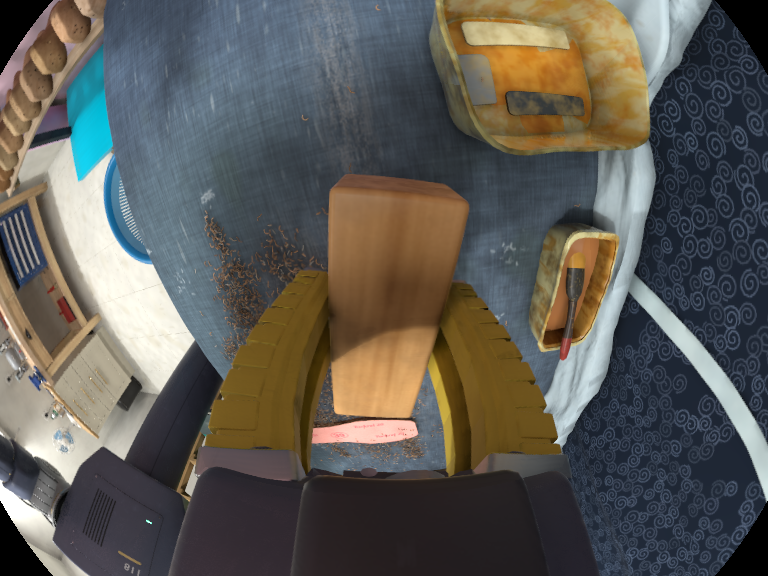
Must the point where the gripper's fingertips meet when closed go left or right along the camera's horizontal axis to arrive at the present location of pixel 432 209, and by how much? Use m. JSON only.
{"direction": "right", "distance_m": 0.018}

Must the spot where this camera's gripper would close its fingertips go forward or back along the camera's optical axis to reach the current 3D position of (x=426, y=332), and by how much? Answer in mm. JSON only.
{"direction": "back", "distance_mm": 23}

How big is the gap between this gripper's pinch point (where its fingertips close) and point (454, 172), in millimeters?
147

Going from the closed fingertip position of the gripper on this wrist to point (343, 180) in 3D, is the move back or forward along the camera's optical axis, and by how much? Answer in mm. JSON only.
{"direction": "back", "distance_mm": 45}

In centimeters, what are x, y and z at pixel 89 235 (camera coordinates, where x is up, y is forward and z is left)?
(39.0, 104.7, 219.0)

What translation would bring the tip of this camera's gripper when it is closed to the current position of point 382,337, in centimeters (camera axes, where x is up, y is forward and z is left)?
(-0.9, -2.1, 0.0)

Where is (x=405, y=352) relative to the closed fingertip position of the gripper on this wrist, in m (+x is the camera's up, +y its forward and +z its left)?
(-0.018, -0.016, -0.011)

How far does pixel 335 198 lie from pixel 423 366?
3.77 inches

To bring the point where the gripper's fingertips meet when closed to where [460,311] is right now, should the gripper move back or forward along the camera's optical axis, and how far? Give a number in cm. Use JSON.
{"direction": "back", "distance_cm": 3.2}

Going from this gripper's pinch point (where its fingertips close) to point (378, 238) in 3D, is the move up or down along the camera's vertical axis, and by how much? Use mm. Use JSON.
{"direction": "up", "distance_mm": 33}

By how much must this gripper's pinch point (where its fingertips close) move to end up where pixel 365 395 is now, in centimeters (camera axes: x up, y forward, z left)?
(-5.1, 0.4, 1.1)

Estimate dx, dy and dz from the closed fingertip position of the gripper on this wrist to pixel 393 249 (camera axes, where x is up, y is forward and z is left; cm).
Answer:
(2.9, -4.5, -0.4)

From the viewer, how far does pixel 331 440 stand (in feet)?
1.43

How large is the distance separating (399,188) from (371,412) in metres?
0.14

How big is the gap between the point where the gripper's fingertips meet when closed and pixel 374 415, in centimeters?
7.4

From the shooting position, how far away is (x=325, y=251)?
251mm

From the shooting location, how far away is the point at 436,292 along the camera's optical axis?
11.2 cm

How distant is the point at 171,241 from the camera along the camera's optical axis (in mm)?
237

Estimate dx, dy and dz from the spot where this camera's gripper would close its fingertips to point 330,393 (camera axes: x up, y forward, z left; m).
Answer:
(-0.143, 0.220, 0.079)

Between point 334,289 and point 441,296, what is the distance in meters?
0.05
